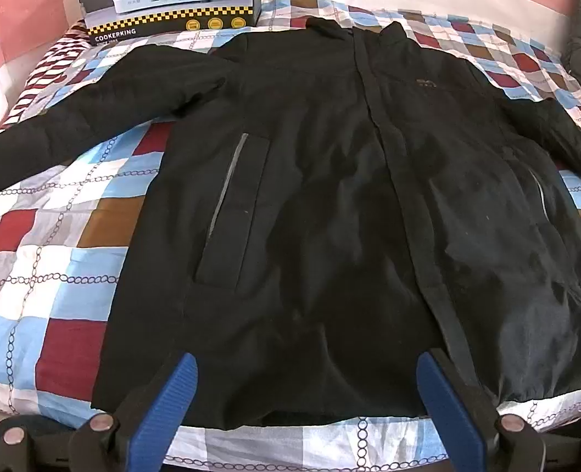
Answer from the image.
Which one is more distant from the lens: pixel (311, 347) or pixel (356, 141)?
pixel (356, 141)

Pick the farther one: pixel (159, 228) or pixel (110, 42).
pixel (110, 42)

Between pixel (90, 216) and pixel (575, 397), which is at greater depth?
pixel (90, 216)

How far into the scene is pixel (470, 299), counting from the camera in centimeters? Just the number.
21.6

